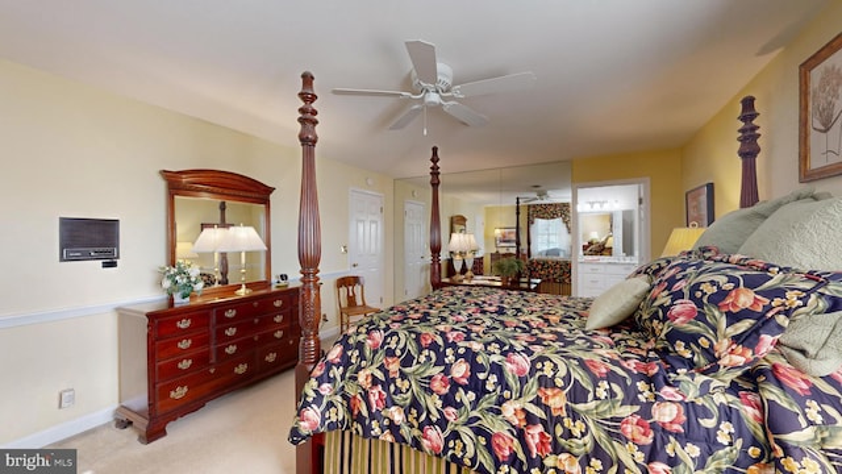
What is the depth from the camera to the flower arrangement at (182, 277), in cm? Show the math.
Edge pixels: (160, 282), (203, 282)
True size parallel to the image plane ≈ 34.0 cm
Size in the image = 203 - 160 = 43 px
Focal length ≈ 320 px
Distance from the camera = focal length · true size / size in the image = 320 · 34.0 / 43 = 253.0 cm
